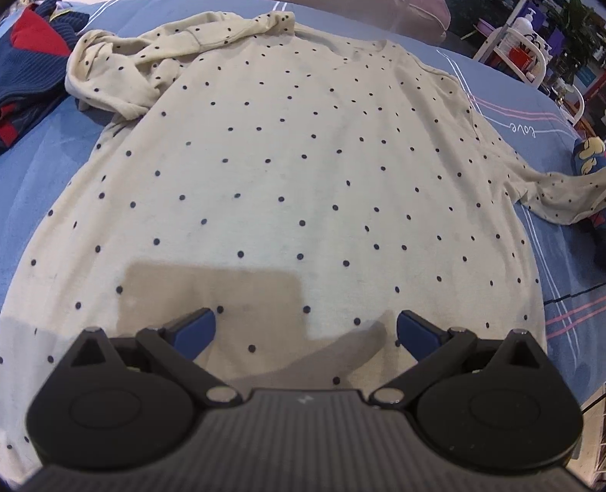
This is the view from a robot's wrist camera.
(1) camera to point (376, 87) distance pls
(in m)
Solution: Roughly 0.274 metres.
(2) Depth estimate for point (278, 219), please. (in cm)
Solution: I'd say 17.7 centimetres.
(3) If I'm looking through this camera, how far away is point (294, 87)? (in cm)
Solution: The camera is 24.0 centimetres from point (294, 87).
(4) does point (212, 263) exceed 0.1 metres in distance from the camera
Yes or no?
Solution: Yes
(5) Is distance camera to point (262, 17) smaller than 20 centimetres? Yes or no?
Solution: No
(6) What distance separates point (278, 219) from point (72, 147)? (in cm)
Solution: Roughly 18.4 centimetres.
